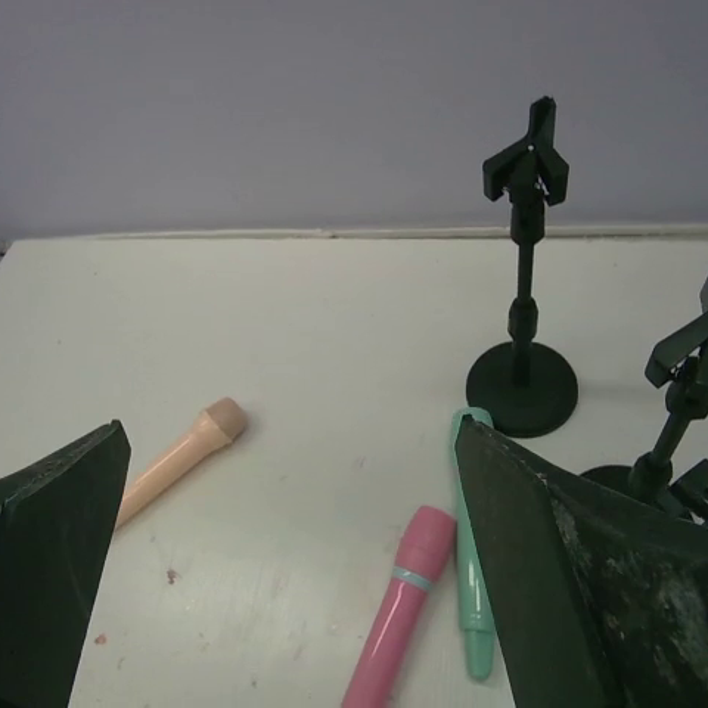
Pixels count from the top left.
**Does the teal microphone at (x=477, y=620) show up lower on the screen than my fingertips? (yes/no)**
Yes.

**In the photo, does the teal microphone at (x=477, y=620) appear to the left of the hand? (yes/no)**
No

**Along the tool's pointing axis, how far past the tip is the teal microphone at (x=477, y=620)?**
Looks like 58 millimetres.

